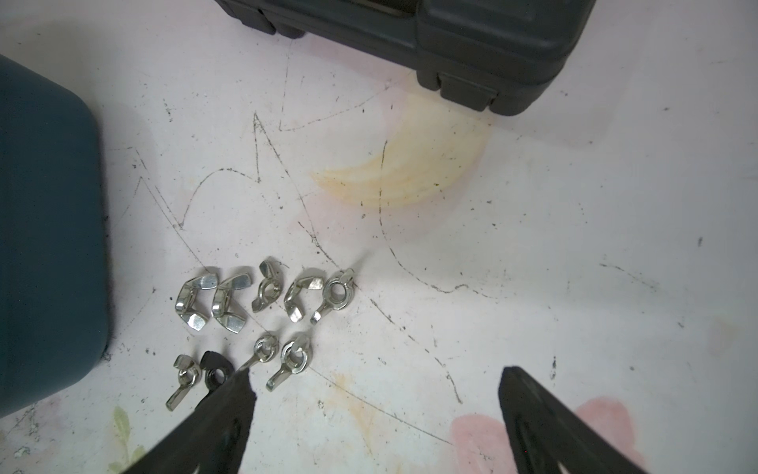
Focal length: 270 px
Q1. depth of the black case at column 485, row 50
[metres] Format: JSON
A1. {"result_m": 0.120}

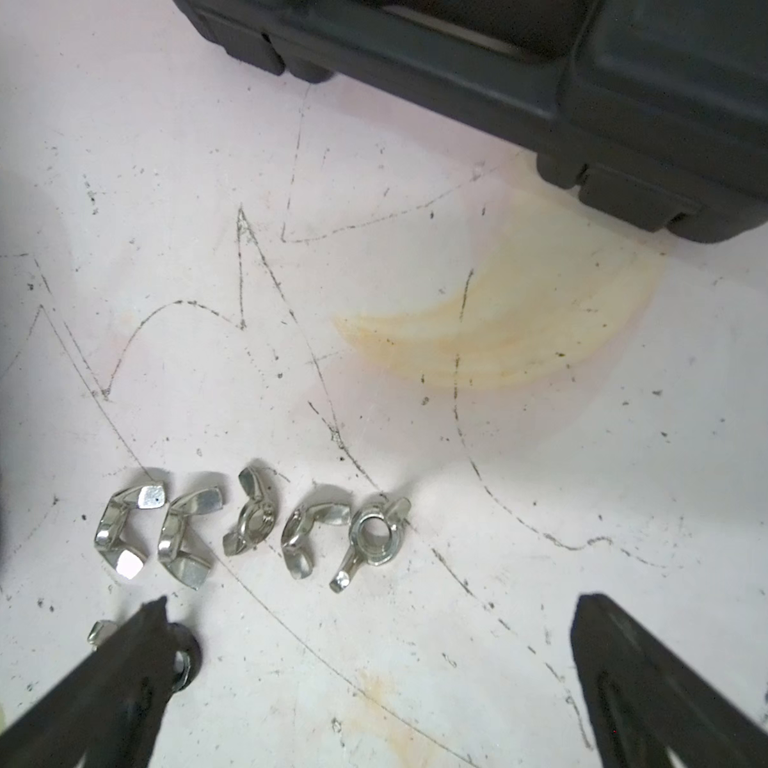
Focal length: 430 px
Q2. depth of the black case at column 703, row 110
[metres] Format: JSON
A2. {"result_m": 0.101}

